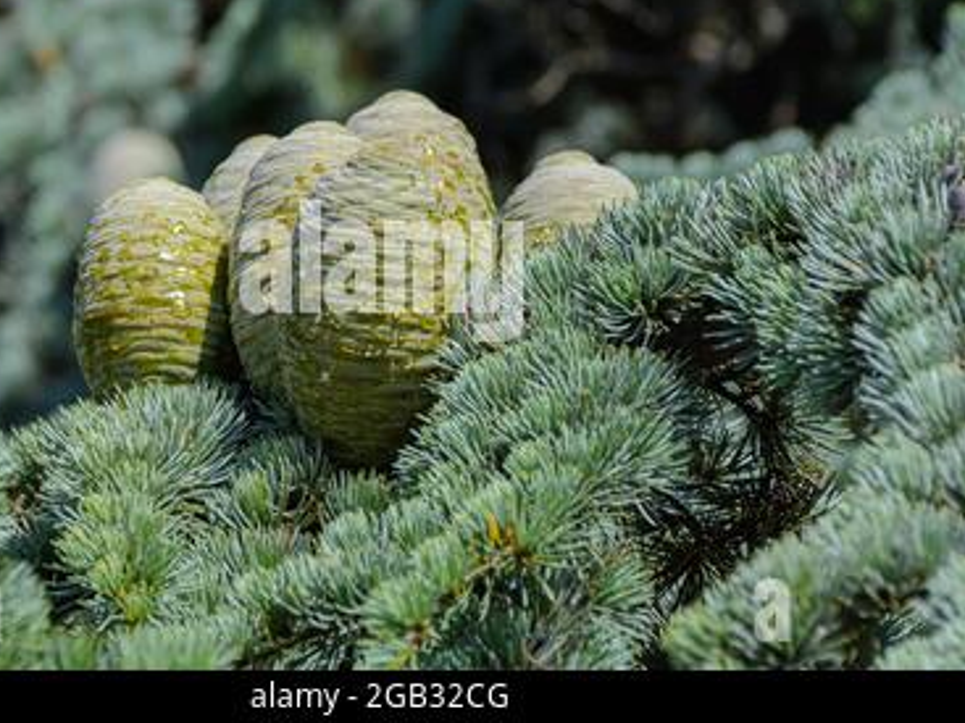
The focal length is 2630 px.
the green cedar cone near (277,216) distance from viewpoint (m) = 0.62
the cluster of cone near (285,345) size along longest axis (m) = 0.14
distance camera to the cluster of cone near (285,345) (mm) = 606
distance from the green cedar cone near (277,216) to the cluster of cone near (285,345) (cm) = 3
